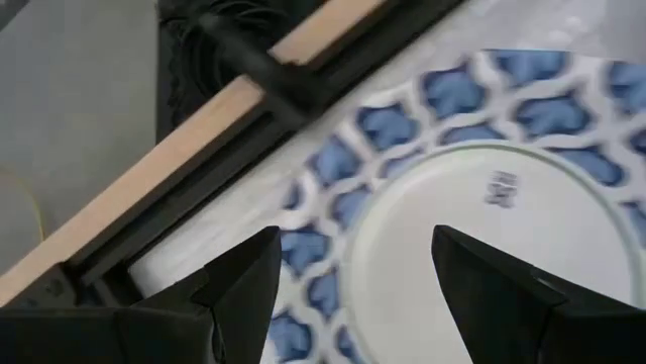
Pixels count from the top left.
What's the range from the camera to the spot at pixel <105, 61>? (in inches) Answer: Roughly 45.0 in
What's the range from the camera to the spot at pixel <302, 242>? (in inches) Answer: Roughly 6.3 in
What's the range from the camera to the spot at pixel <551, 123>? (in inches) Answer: Roughly 6.0 in
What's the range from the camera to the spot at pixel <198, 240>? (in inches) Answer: Roughly 6.9 in
